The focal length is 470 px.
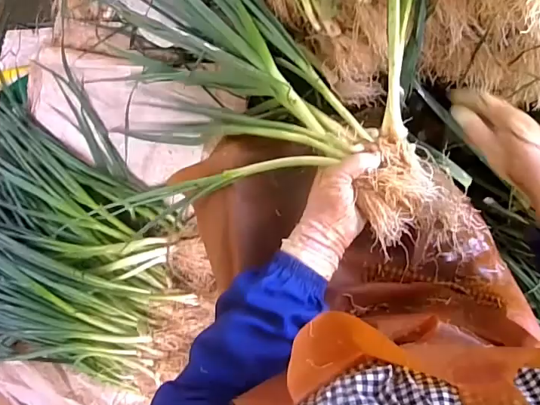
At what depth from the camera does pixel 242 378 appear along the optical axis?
413 millimetres

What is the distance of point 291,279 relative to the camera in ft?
1.541

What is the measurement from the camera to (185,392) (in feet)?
1.358

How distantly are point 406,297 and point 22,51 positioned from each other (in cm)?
113.7

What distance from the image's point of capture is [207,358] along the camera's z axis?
445 mm

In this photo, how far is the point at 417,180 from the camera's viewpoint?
46.7 cm

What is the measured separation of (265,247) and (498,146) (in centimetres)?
28.8

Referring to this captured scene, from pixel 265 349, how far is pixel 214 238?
0.698 ft

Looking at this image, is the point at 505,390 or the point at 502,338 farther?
the point at 502,338

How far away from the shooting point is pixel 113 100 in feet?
3.118

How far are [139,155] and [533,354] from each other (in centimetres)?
85.7

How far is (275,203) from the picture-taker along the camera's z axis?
573mm

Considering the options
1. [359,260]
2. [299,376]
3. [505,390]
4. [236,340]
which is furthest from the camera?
[359,260]

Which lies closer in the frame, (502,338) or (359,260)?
(502,338)

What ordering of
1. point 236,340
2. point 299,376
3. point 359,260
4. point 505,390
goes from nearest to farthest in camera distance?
1. point 505,390
2. point 299,376
3. point 236,340
4. point 359,260

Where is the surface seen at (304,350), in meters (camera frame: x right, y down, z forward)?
(0.025, 0.115, 0.346)

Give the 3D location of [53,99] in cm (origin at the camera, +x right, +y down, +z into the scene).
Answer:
(-53.1, -23.5, 101.9)

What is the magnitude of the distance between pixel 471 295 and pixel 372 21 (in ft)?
1.140

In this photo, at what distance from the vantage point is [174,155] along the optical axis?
0.956 metres

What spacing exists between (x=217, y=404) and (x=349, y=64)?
1.400ft

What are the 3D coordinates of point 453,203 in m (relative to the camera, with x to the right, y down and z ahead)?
(0.232, 0.005, 0.557)

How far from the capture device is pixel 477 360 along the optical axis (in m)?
0.331

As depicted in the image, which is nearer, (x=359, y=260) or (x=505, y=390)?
(x=505, y=390)
